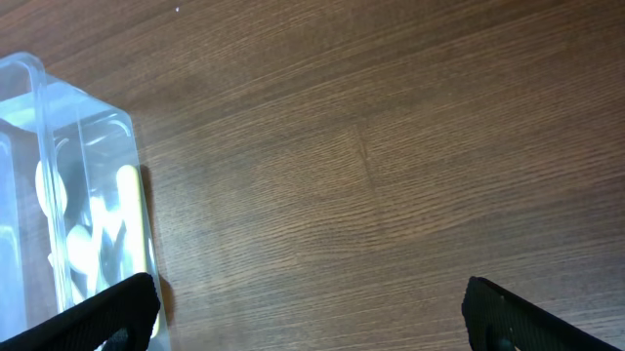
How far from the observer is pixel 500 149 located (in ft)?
0.779

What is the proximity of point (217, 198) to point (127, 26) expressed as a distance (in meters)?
0.214

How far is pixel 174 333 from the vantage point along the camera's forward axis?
0.912 ft

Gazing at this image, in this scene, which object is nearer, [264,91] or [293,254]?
[293,254]

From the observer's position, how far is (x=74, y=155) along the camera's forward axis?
0.318 m

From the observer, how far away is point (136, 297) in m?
0.084

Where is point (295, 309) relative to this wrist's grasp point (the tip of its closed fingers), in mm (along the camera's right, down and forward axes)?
(-11, 75, 162)

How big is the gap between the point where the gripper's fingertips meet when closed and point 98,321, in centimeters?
5.3

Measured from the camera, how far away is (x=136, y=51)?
325 mm

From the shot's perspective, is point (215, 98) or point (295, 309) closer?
point (295, 309)

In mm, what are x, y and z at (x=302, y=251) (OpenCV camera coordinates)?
(-6, 63, 262)

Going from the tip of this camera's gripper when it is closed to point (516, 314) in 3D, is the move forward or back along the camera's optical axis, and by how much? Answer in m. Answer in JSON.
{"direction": "back", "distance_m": 0.023}

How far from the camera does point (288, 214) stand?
0.268 metres

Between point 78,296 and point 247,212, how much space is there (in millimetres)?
185

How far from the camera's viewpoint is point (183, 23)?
1.037ft

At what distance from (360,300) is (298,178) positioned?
0.110m

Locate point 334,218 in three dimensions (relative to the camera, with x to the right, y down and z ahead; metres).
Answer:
(0.020, 0.036, 0.259)

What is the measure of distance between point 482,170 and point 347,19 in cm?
17.0

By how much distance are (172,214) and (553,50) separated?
1.124 feet

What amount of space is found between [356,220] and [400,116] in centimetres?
9.2

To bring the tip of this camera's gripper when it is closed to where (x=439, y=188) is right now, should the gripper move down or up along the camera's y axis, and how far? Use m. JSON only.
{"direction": "up", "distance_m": 0.024}

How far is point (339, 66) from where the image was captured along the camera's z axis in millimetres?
274

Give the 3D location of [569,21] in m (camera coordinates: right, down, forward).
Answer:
(0.196, -0.115, 0.237)

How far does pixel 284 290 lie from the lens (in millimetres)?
261

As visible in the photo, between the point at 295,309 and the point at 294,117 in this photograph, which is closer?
the point at 295,309
